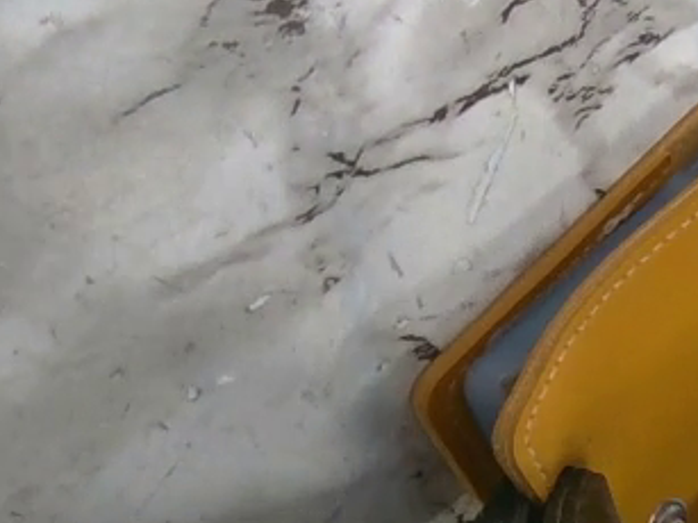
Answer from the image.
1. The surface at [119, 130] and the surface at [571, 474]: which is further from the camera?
the surface at [571, 474]
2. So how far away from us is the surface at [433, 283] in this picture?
approx. 13.8cm
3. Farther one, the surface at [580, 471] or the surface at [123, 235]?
the surface at [580, 471]
